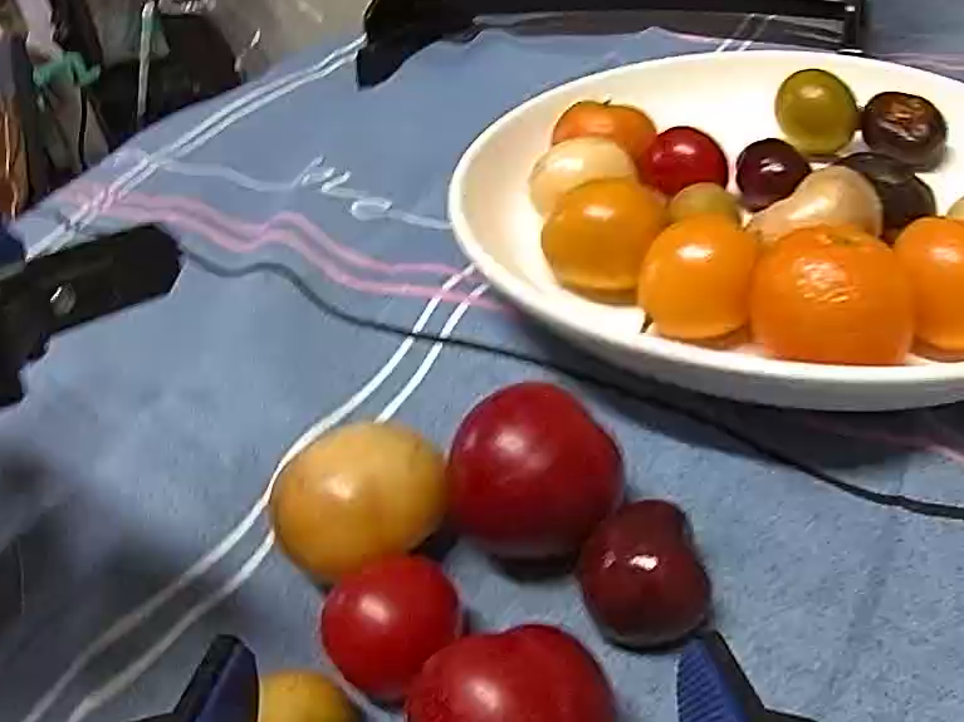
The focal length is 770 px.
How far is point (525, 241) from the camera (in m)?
0.269
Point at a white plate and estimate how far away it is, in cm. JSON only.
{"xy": [723, 97], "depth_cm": 32.6}
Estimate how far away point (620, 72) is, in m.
0.333
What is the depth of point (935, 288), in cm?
18.1
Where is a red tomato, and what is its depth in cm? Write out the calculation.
Pixel: (388, 613)
Edge pixels: (339, 672), (438, 566)
Apparent span = sqrt((438 - 339)^2 + (672 - 566)^2) = 145 px
Physical span: about 3.2 cm
Distance = focal length * physical span / apparent span = 770 * 3.2 / 145 = 17.0 cm
